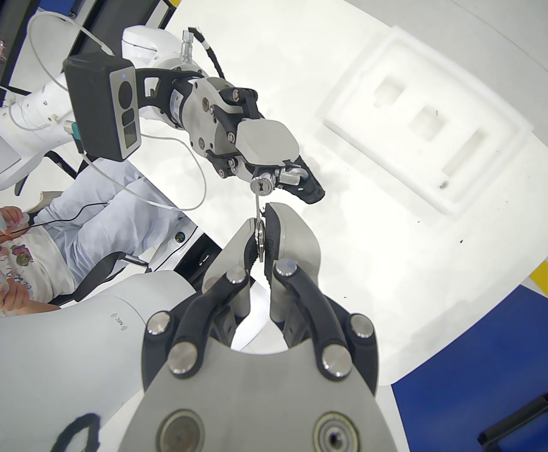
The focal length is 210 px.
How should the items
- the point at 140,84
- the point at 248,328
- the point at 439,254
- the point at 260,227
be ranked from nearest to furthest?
1. the point at 260,227
2. the point at 140,84
3. the point at 439,254
4. the point at 248,328

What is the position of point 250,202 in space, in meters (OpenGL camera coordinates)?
(-0.044, 0.038, -0.495)

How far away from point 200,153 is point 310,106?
31.8 cm

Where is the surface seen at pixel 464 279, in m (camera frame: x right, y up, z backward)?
(0.406, -0.127, -0.391)

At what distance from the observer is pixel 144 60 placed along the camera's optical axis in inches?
9.12

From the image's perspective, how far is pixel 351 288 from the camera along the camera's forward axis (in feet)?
1.491

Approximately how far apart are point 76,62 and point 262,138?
0.421 ft

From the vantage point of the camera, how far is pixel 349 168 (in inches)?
16.81

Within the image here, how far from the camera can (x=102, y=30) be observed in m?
0.776

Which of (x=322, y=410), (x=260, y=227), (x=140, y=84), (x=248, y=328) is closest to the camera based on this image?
(x=322, y=410)

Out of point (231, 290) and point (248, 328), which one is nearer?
point (231, 290)

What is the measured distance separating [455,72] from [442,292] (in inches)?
16.67

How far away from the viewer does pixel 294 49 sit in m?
0.426

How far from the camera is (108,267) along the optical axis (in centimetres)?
64.0

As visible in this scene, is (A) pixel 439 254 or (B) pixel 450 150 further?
(A) pixel 439 254

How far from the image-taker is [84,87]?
0.403ft

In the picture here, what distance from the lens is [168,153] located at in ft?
1.758

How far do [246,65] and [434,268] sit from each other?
606mm

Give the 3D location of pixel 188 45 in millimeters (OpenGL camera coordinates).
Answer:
(-86, 187, -209)

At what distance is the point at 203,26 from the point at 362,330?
67.0 cm

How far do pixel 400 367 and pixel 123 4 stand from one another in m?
1.538

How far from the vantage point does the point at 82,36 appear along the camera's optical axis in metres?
0.797

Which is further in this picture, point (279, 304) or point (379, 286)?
point (379, 286)
